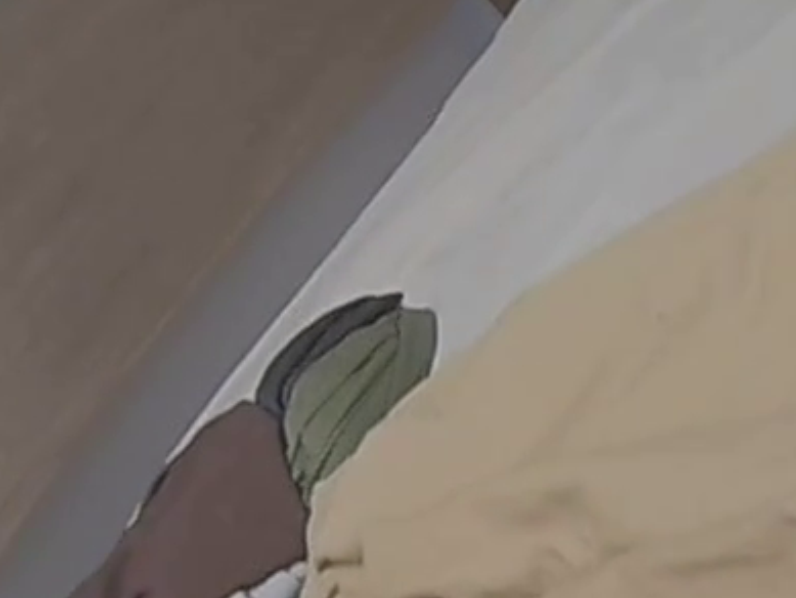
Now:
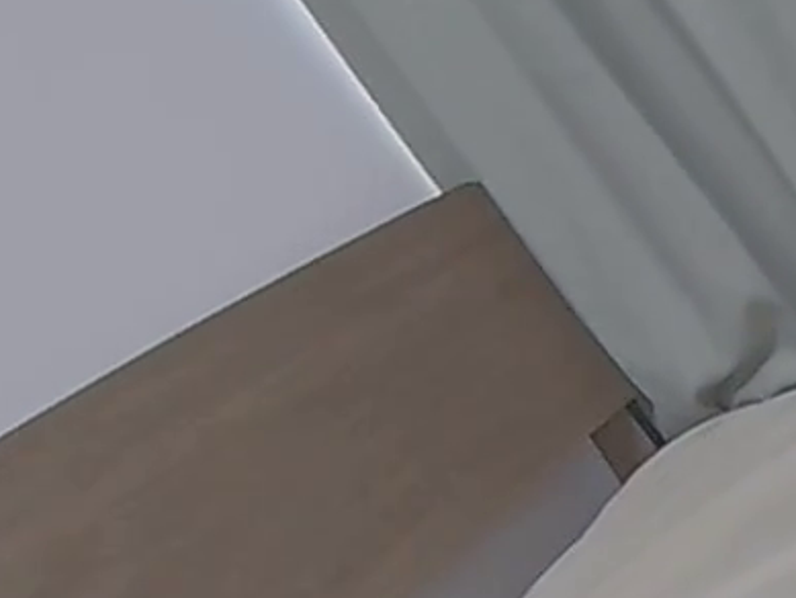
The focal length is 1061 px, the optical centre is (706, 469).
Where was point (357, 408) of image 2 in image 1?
out of view
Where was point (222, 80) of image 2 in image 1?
out of view
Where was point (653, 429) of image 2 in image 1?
out of view
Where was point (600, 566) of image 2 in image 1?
[503, 67]
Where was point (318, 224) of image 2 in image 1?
out of view
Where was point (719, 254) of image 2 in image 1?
out of view
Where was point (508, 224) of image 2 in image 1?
out of view
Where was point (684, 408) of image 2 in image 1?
out of view
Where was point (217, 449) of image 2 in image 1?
[116, 39]
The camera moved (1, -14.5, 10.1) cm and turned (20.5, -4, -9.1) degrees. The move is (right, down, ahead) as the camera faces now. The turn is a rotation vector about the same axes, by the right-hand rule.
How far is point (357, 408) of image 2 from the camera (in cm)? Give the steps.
In image 1: out of view, so can't triangulate
Depth by eye ~ 123.7 cm
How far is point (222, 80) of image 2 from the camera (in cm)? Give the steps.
In image 1: out of view, so can't triangulate
Depth by eye ~ 130.6 cm
